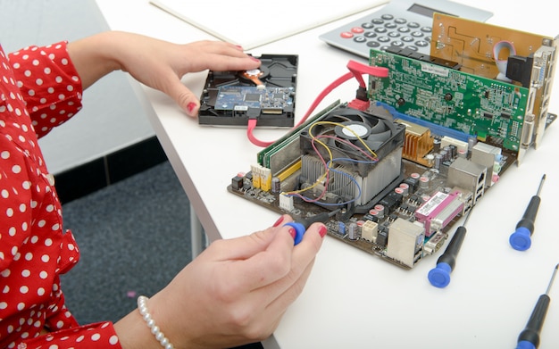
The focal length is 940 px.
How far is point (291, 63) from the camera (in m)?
1.035
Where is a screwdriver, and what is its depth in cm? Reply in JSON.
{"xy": [448, 258], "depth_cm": 76.9}
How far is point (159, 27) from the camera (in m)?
1.137
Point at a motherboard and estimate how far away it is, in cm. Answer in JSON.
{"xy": [407, 147], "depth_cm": 87.1}
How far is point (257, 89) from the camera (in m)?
0.984
